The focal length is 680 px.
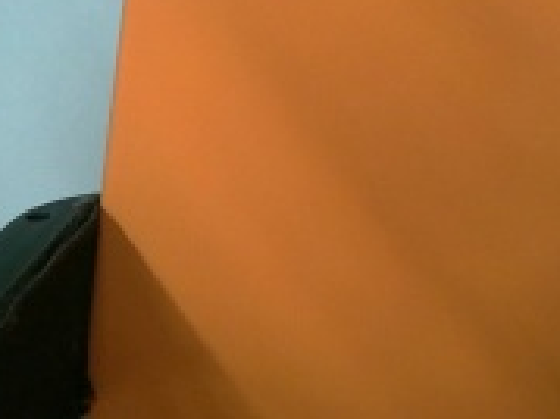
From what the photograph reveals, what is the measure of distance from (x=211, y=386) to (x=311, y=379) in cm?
1.2

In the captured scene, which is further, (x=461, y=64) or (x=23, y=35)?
(x=23, y=35)

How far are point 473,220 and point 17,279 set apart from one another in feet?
0.168

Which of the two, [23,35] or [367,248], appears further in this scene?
[23,35]

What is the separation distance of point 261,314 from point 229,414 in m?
0.012

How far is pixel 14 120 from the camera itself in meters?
0.158

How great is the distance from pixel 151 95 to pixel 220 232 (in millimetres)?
19

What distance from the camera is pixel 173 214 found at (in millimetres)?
83

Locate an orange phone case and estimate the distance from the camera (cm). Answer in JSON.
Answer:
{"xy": [370, 198], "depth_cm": 8.2}

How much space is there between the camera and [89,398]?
8.0cm

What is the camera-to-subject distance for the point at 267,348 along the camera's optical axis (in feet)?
0.262

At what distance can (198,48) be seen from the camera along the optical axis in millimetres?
85

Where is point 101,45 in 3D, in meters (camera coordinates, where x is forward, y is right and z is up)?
(0.161, -0.042, 0.039)

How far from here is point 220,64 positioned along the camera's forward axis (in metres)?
0.085

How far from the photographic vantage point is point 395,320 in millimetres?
80

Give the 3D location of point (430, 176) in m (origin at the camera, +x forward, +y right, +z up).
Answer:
(0.082, 0.018, 0.004)

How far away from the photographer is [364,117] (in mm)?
83
